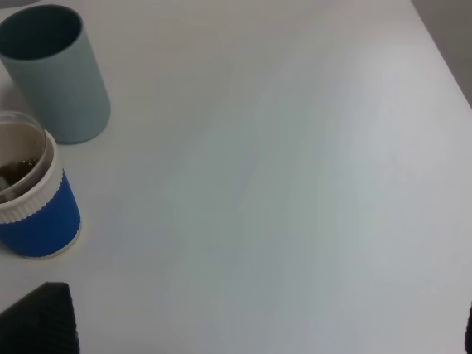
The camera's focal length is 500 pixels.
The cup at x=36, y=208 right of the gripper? no
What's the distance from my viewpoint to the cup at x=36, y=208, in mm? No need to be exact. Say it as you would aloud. three hundred thirty-one millimetres
